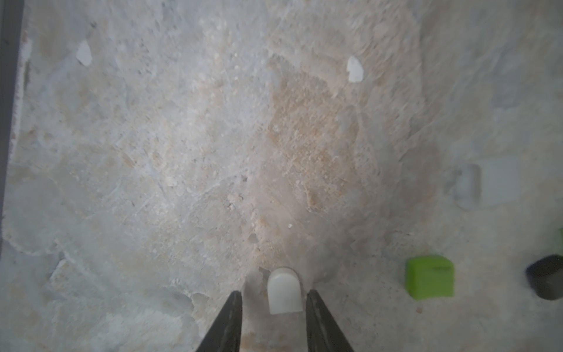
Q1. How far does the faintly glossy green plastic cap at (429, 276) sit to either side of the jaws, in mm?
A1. About 74 mm to the right.

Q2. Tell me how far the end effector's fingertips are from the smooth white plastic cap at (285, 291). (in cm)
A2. Around 0.9 cm to the smooth white plastic cap at (285, 291).

